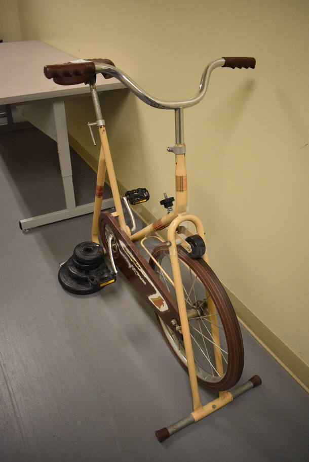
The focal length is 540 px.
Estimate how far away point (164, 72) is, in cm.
237.3
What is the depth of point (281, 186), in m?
1.919
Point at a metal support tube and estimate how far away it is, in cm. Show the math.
Position in the image: (207, 409)
Endpoints: (156, 437), (260, 378)
Size in the image = sqrt((260 - 156)**2 + (437 - 378)**2) = 120 px
Actual size ~ 42.1 cm
Depth = focal length * actual size / size in the image = 540 * 42.1 / 120 = 189.4 cm
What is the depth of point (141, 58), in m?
2.529
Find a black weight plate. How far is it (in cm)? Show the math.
Position in the image: (74, 283)
Endpoints: (58, 273), (92, 293)
Size in the image = sqrt((92 - 58)**2 + (293 - 273)**2) = 39 px
Actual size ~ 17.9 cm
Depth = focal length * actual size / size in the image = 540 * 17.9 / 39 = 247.8 cm
